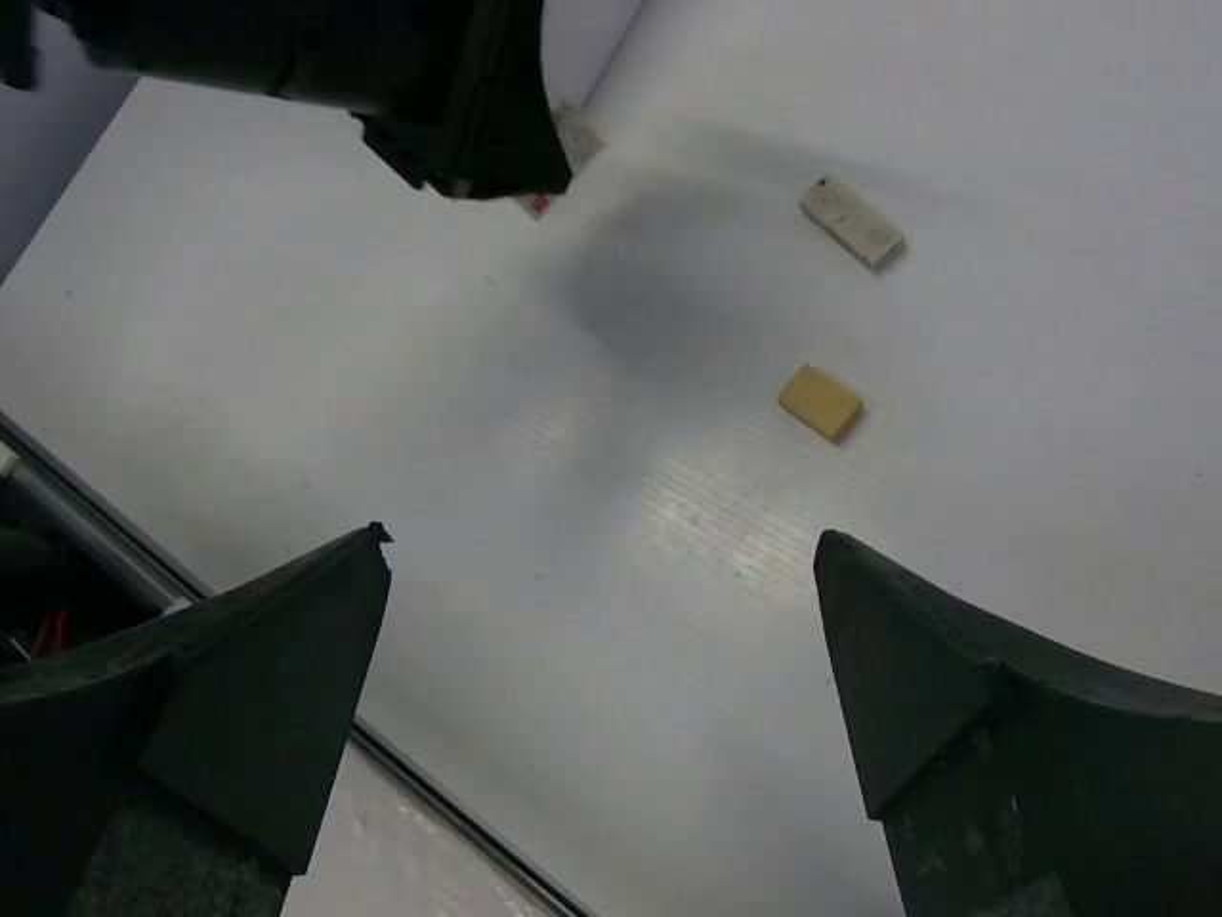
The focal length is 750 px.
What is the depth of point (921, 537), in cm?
31.8
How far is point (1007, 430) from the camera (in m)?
0.32
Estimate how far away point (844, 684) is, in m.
0.13
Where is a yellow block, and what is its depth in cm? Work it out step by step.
Pixel: (821, 402)
Edges: (790, 379), (852, 424)
Apparent size = √((852 - 790)² + (424 - 379)²) = 77 px
Real size ≈ 3.5 cm
Distance = focal length × real size / apparent size = 750 × 3.5 / 77 = 34.1 cm
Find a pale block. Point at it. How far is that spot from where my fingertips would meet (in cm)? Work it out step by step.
Where the fingertips would meet: pixel (598, 549), depth ≈ 14.9 cm
Pale block: pixel (854, 220), depth ≈ 35.8 cm
Ahead = object depth - fingertip depth = 35.8 - 14.9 = 20.9 cm
Right of the fingertips ≈ 11.5 cm
Down from the fingertips ≈ -13.1 cm
Total distance = √(ahead² + right² + down²) = √(20.9² + 11.5² + (-13.1)²) = 27.2 cm
